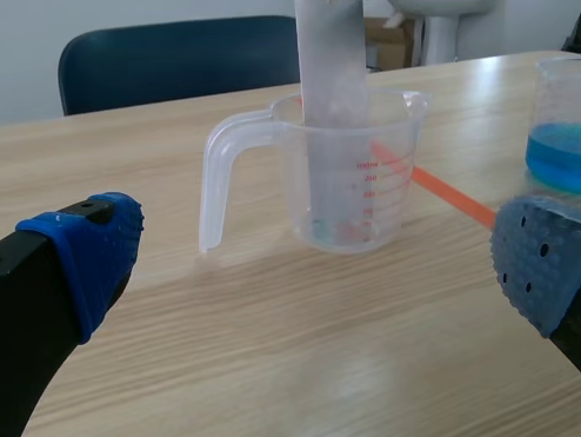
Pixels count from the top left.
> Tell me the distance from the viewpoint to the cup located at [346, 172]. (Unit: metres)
0.249
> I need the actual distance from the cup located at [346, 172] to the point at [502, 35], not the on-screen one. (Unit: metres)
2.406
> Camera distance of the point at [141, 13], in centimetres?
120.1
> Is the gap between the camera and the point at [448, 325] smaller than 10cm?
Nope
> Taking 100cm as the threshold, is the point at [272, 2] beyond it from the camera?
Yep
